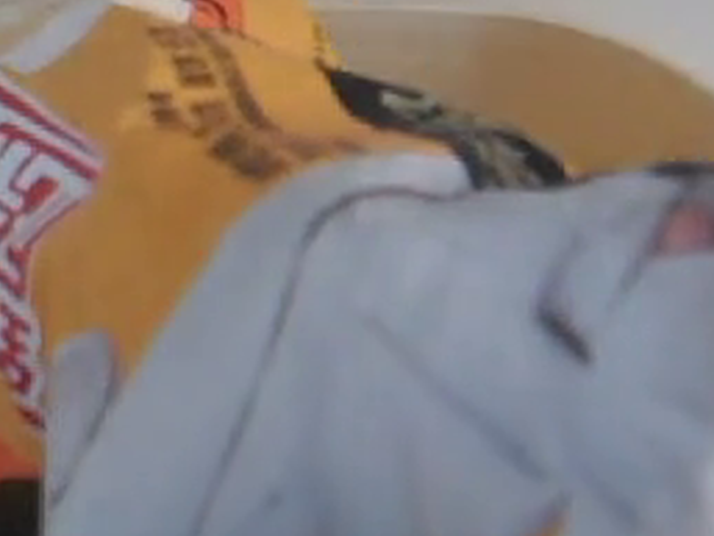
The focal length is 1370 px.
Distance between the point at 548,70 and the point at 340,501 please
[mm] 177 millimetres
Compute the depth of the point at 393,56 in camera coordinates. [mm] 253 millimetres
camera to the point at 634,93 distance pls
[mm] 232 millimetres
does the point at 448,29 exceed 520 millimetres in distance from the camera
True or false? false
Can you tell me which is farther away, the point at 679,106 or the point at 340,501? the point at 679,106
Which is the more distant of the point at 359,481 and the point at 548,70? the point at 548,70
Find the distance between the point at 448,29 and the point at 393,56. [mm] 13 millimetres
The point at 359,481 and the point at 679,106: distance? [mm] 169 millimetres
